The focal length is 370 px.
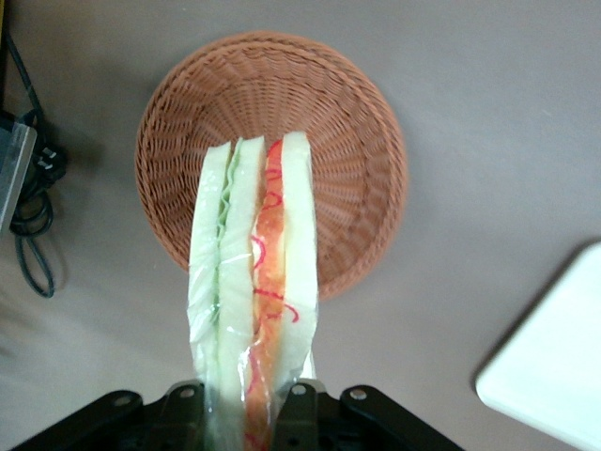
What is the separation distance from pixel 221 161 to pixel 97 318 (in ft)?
1.63

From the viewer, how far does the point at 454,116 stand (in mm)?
391

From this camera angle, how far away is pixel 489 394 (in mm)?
492

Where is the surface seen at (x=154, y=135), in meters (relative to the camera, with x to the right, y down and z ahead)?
(-0.159, -0.101, 0.389)

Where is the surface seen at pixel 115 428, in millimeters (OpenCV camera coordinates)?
(-51, 54, 99)

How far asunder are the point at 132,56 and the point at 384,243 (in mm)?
351

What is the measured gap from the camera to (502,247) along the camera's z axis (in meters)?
0.43

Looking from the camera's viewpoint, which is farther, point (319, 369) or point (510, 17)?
point (319, 369)

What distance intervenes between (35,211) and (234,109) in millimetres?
308

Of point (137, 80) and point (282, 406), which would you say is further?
point (137, 80)

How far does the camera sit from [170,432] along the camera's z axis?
92mm

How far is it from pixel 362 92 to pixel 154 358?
0.48 metres

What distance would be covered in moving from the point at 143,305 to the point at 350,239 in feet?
1.03

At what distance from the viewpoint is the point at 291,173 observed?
0.14 m

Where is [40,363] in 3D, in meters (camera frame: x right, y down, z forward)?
(-0.419, 0.212, 0.579)

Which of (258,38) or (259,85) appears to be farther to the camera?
(259,85)

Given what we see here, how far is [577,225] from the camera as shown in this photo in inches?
16.28

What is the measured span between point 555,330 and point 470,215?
0.618 ft

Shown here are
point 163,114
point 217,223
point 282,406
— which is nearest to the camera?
point 282,406

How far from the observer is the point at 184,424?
95 millimetres

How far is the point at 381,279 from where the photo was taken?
0.46m

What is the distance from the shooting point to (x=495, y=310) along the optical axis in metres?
0.46

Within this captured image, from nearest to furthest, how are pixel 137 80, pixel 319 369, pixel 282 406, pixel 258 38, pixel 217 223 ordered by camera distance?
pixel 282 406
pixel 217 223
pixel 258 38
pixel 137 80
pixel 319 369
